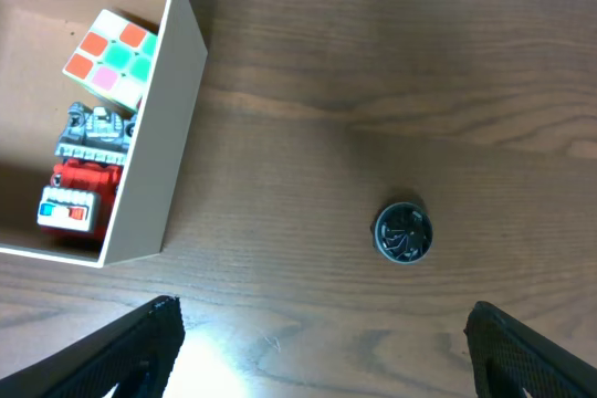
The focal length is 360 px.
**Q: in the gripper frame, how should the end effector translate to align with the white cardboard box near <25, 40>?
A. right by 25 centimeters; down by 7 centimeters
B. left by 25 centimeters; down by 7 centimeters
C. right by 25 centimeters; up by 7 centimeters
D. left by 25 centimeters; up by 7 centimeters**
D.

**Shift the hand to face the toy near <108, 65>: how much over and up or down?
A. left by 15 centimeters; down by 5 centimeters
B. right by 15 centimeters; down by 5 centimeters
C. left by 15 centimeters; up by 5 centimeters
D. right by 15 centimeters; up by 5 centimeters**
C.

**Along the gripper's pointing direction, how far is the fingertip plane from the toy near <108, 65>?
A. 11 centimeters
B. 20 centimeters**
B.

